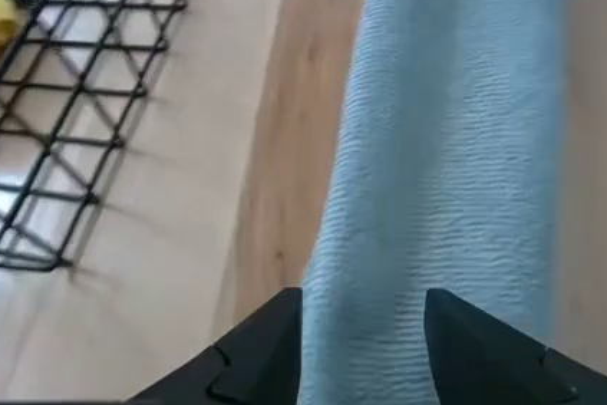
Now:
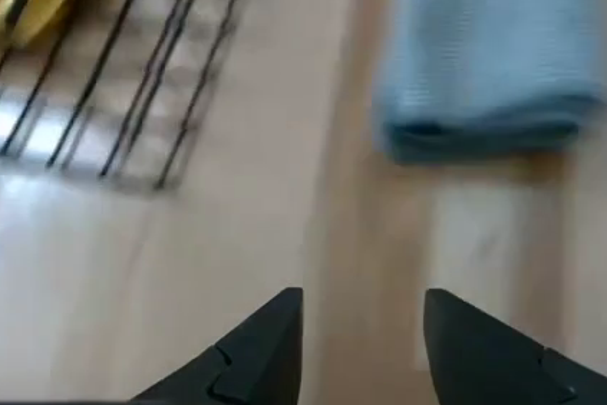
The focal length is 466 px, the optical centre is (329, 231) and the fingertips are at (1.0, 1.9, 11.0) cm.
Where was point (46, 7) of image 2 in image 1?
out of view
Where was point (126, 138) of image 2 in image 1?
[20, 215]
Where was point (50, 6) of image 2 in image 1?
out of view
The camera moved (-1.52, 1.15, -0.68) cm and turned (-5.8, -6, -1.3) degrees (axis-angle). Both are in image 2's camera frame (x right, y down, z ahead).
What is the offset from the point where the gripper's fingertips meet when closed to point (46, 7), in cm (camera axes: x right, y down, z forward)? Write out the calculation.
In image 1: out of view, so can't triangulate
Estimated depth ~ 20.6 cm
Right of the camera ~ -12.7 cm
Down from the camera ~ -10.0 cm
Offset = (right, down, depth) - fingertips = (-12.7, -10.0, 20.6) - (1.0, 1.9, 11.0) = (-13.7, -11.9, 9.6) cm
Between the fingers? no
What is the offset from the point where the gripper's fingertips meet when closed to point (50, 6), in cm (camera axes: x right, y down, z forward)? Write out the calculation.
In image 1: out of view, so can't triangulate
Estimated depth ~ 20.7 cm
Right of the camera = (x - centre x) * depth / focal length = (50 - 329) * 20.7 / 466 = -12.4 cm
Down from the camera = (y - centre y) * depth / focal length = (6 - 231) * 20.7 / 466 = -10.0 cm
Offset = (right, down, depth) - fingertips = (-12.4, -10.0, 20.7) - (1.0, 1.9, 11.0) = (-13.4, -11.9, 9.7) cm
Between the fingers? no
